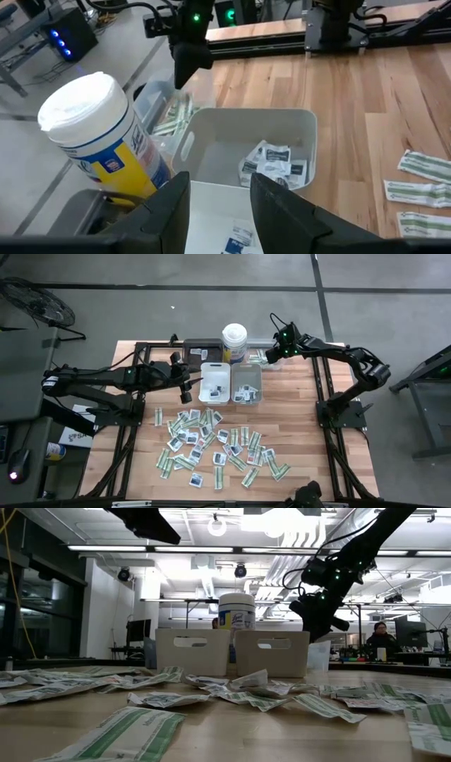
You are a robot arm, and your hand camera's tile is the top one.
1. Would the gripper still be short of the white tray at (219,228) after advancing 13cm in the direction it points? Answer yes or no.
yes
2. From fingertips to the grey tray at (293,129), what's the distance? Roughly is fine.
32cm
